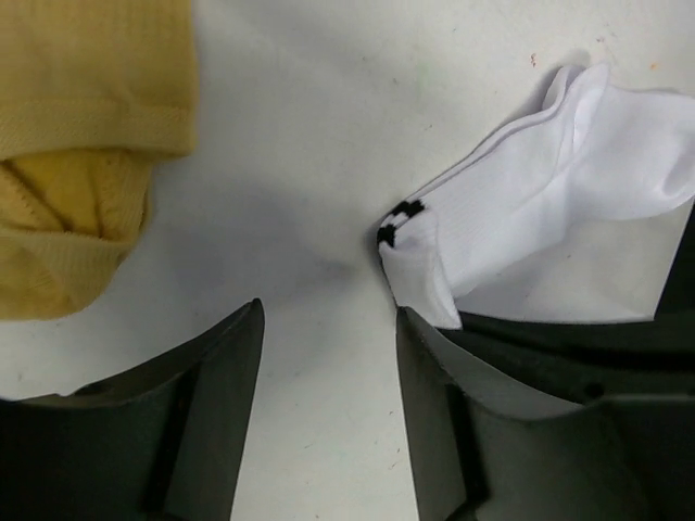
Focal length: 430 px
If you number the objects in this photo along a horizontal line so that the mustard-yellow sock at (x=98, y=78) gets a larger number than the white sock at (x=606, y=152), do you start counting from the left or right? right
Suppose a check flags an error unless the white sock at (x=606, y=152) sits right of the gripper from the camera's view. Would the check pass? yes
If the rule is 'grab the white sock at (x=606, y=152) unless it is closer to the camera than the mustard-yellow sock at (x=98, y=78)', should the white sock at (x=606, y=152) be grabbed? yes
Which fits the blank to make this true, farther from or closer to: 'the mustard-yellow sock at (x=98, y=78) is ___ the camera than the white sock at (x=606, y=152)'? closer to
